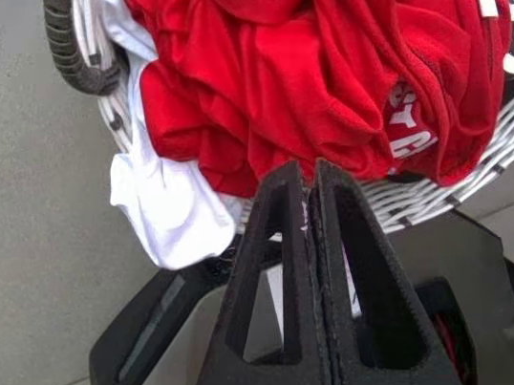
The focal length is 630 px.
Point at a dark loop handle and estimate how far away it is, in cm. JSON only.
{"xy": [95, 80], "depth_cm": 32.8}
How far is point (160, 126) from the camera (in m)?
0.324
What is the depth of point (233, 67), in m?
0.306
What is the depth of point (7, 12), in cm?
65.6
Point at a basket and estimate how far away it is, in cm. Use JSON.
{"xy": [405, 202], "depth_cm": 41.4}
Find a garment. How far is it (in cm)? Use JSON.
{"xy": [329, 42], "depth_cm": 28.6}
